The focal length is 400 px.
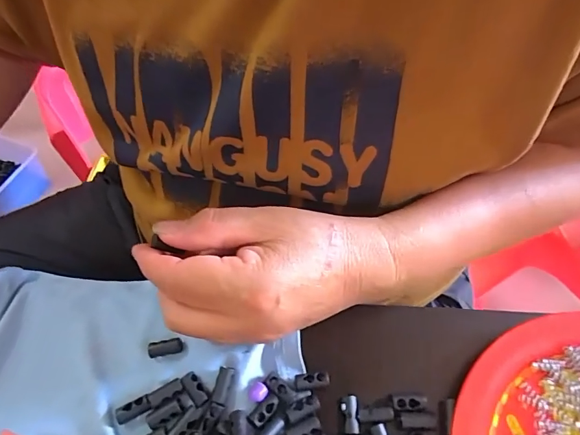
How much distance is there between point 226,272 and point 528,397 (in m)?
0.18

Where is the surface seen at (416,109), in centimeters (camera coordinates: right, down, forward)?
(6.3, -5.4, 20.0)

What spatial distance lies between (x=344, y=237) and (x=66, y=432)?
0.18m

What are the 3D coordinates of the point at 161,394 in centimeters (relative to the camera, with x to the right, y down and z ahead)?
(-6.9, 9.5, 21.8)

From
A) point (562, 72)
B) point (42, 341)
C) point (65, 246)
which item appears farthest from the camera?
point (65, 246)

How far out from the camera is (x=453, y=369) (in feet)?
0.78

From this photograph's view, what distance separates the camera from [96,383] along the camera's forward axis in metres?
0.23

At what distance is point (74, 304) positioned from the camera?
0.26 m

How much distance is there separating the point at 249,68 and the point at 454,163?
4.84 inches

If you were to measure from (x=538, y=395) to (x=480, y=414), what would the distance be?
0.118 ft

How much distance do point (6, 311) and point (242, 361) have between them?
0.15 metres

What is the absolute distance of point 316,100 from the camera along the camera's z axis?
0.21 meters

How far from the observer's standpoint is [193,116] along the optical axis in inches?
9.45

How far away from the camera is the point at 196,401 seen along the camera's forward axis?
21.6cm

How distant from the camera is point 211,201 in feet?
0.91

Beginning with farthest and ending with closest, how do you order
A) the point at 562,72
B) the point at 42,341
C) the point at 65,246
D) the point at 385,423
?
the point at 65,246 → the point at 42,341 → the point at 385,423 → the point at 562,72

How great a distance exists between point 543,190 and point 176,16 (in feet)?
0.78

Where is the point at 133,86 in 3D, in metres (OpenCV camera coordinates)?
(-0.095, -0.079, 0.245)

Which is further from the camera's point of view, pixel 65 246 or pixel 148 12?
pixel 65 246

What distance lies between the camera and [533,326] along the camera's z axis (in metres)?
0.23

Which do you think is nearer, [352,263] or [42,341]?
[352,263]

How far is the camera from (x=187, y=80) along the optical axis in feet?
0.75

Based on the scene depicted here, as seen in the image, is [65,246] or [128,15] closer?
[128,15]
